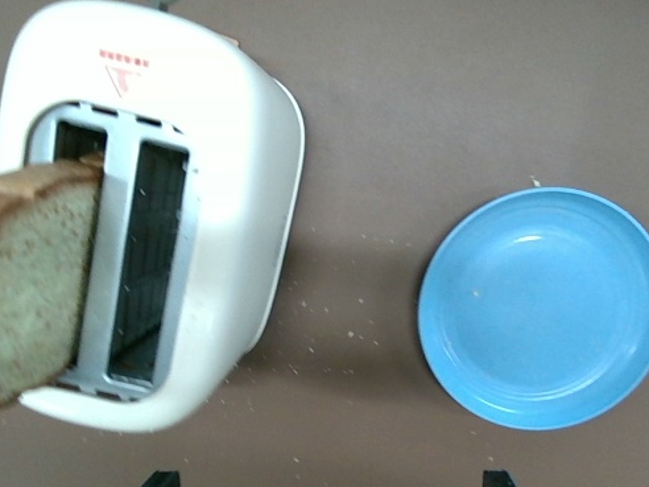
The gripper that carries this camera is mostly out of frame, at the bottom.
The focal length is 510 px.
Distance between end-effector fingertips and the brown crusted bread slice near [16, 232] (millimetres)? Number only. -> 161
How far to the side of the end effector does the blue plate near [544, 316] lie (millimetres)? Number only. Use signs: + is left. -> -157
In the direction the gripper is pointing, how far off is the blue plate (millimetres)? Number only. -> 262
Give the lateral move that would center the gripper on the toaster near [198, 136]. (Unit: millimetres) Number only. Use signs: + is left. -> +71
Along the approach axis only, how far from the fingertips to the toaster (millimetres)? Number only. -> 94
